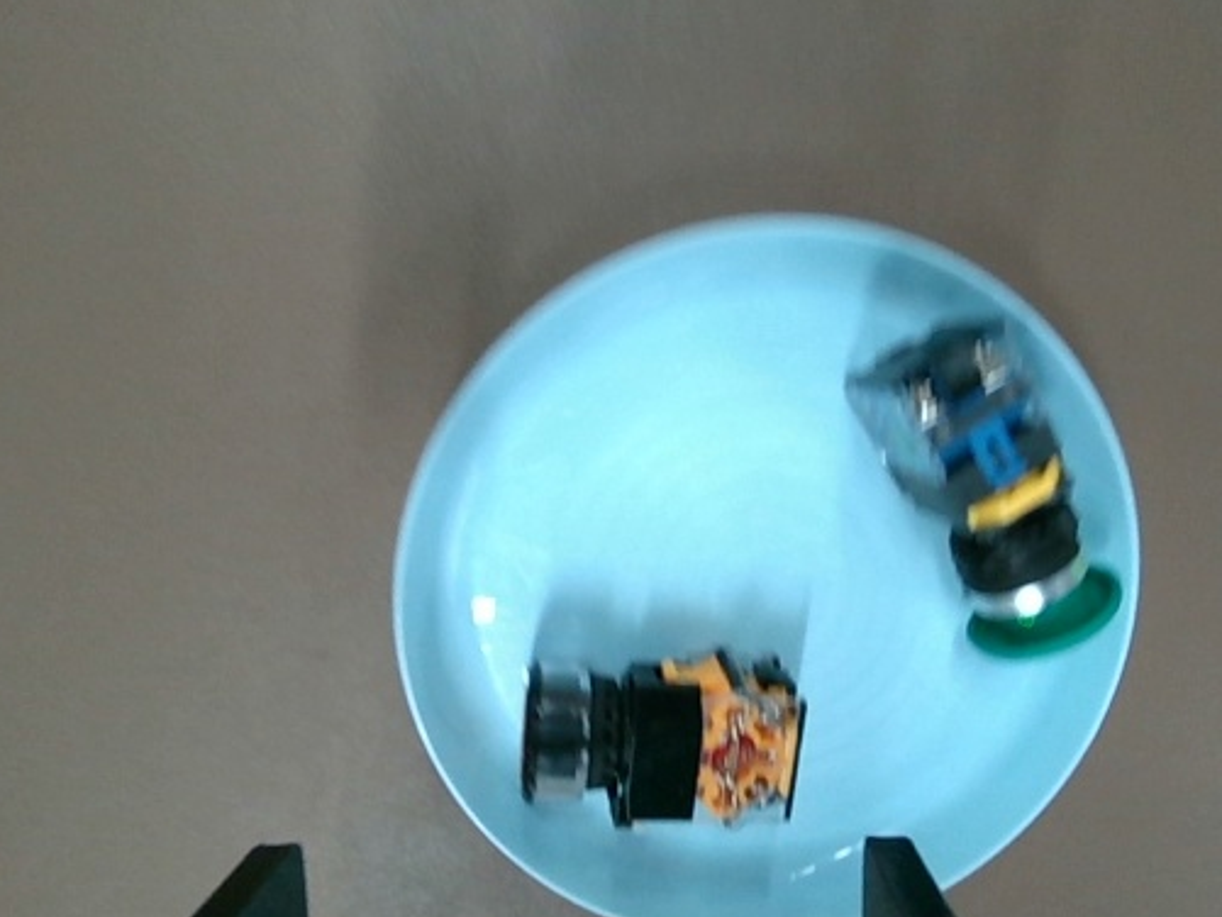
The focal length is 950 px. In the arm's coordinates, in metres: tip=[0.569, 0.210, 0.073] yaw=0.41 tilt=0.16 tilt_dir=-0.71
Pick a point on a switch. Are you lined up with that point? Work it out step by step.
Switch: at (667, 742)
Where the gripper would land: (587, 724)
Error right in the image ≈ 0.018 m
Error up in the image ≈ -0.004 m
Image right, in the arm's axes = (cos(yaw), sin(yaw)) = (cos(0.41), sin(0.41)) = (0.917, 0.399)
Image up, in the arm's axes = (-sin(yaw), cos(yaw)) = (-0.399, 0.917)
Move = error right * image right + error up * image up = 0.018 * (0.917, 0.399) + (-0.004) * (-0.399, 0.917) = (0.018, 0.004) m
New position = tip + move = (0.569, 0.210) + (0.018, 0.004) = (0.587, 0.214) m
Distance to move = sqrt(0.018^2 + 0.004^2) = 0.018 m
Lined up (within 0.02 m)? 0.018 < 0.02, so yes
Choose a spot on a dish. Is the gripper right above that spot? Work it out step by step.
Dish: at (642, 496)
Where the gripper would land: (587, 724)
Error right in the image ≈ 0.016 m
Error up in the image ≈ 0.047 m
Image right, in the arm's axes = (cos(yaw), sin(yaw)) = (cos(0.41), sin(0.41)) = (0.917, 0.399)
Image up, in the arm's axes = (-sin(yaw), cos(yaw)) = (-0.399, 0.917)
Move = error right * image right + error up * image up = 0.016 * (0.917, 0.399) + 0.047 * (-0.399, 0.917) = (-0.004, 0.049) m
New position = tip + move = (0.569, 0.210) + (-0.004, 0.049) = (0.565, 0.259) m
Distance to move = sqrt((-0.004)^2 + 0.049^2) = 0.049 m
Lined up (within 0.02 m)? 0.049 >= 0.02, so no
